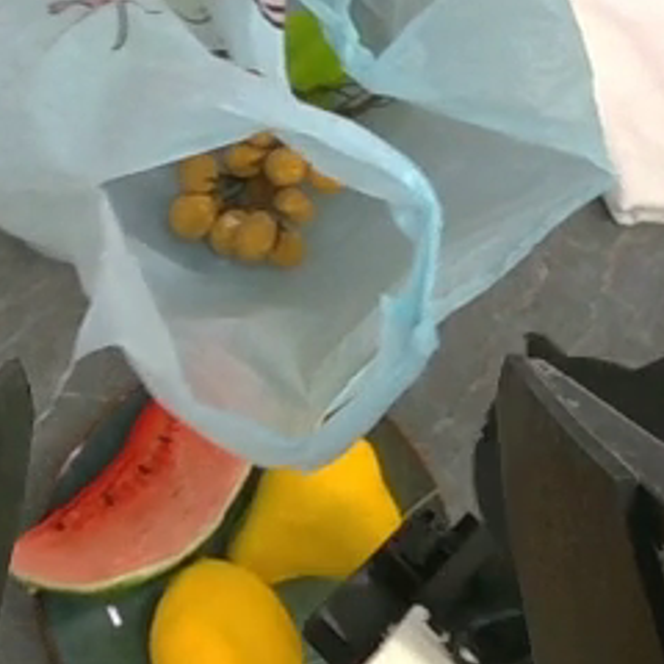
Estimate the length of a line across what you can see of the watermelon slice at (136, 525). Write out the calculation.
True size ~ 5.6 cm
Edge pixels: (92, 482), (176, 563)
Size in pixels = sqrt((176 - 92)**2 + (563 - 482)**2) = 117 px
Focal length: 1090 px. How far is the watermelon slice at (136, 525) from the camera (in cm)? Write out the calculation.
Distance from the camera = focal length * true size / size in pixels = 1090 * 5.6 / 117 = 52.2 cm
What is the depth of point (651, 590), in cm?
9.0
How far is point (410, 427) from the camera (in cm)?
61.1
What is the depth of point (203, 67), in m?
0.441
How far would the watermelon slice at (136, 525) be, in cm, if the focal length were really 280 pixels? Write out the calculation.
Distance from the camera = focal length * true size / size in pixels = 280 * 5.6 / 117 = 13.4 cm
